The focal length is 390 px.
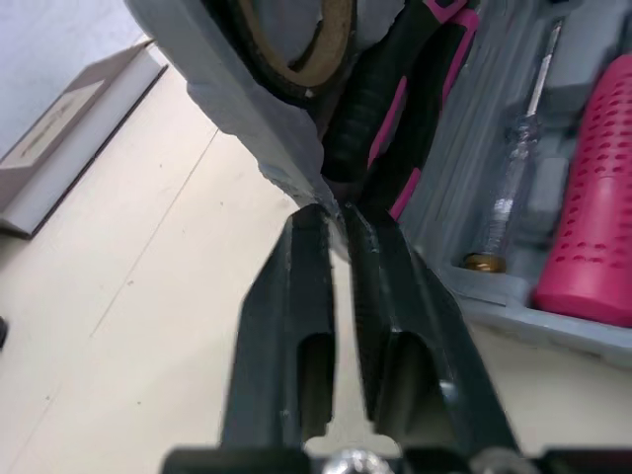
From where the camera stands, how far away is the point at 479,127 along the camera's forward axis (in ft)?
0.482

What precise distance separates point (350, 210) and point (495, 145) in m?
0.083

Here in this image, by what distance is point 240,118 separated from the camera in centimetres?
7.8

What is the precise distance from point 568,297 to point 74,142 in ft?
1.561

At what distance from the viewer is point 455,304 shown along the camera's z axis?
0.068m

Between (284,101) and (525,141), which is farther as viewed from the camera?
(525,141)

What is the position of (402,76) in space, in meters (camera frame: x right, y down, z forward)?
(0.023, -0.043, 0.103)

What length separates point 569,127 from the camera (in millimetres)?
140

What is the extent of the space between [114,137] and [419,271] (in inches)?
21.82

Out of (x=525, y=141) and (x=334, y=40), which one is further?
(x=525, y=141)

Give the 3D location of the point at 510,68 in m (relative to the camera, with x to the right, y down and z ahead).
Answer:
(0.072, -0.063, 0.143)

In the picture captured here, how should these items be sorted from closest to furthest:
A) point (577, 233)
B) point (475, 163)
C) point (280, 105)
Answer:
point (280, 105) → point (577, 233) → point (475, 163)

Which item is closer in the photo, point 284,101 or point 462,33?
point 284,101

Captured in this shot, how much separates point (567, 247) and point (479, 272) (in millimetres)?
25

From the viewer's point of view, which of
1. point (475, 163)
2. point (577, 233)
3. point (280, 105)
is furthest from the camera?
point (475, 163)

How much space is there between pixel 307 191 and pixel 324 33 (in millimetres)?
36

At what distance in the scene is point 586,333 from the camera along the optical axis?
0.096 meters

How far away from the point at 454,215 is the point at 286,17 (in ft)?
0.290

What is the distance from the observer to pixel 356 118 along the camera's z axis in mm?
92

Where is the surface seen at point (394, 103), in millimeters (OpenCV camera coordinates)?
(20, -35, 100)

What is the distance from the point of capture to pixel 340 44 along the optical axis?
0.089 meters

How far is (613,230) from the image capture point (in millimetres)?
101

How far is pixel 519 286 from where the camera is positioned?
10.8 cm
